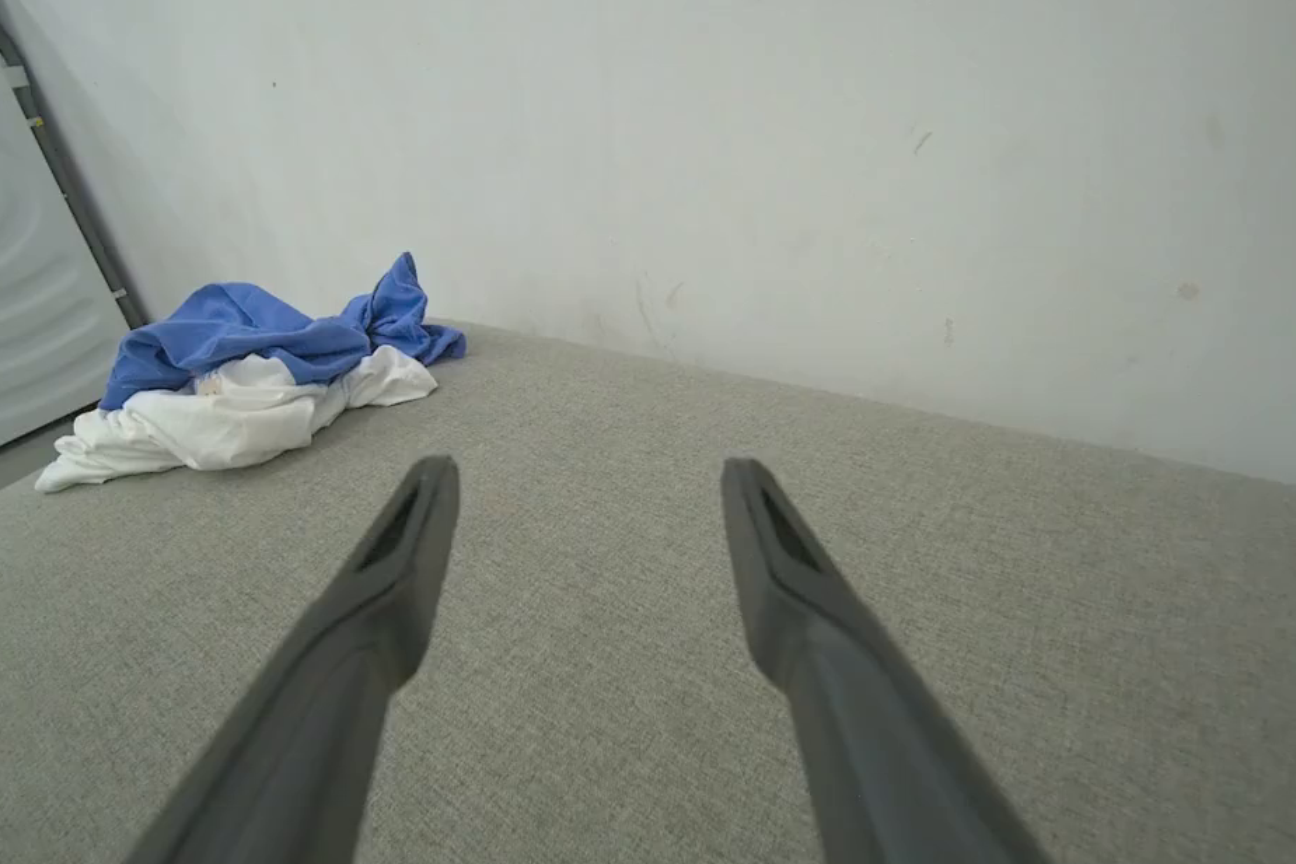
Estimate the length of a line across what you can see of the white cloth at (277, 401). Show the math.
Real size ≈ 25.8 cm
Edge pixels: (36, 482), (411, 357)
Apparent size = √((411 - 36)² + (482 - 357)²) = 395 px
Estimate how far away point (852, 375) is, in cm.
54.0
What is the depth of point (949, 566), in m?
0.262
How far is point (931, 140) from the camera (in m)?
0.427
